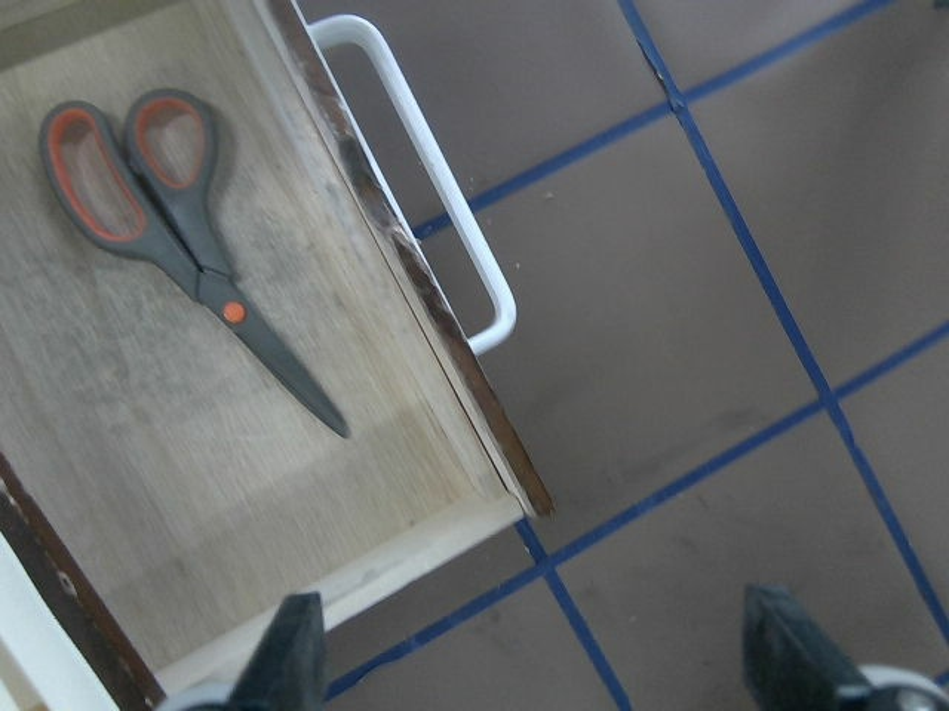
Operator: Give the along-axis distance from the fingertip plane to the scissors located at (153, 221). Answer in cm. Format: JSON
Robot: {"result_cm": 16.5}
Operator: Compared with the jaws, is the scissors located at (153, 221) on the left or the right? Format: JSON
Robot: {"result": "left"}
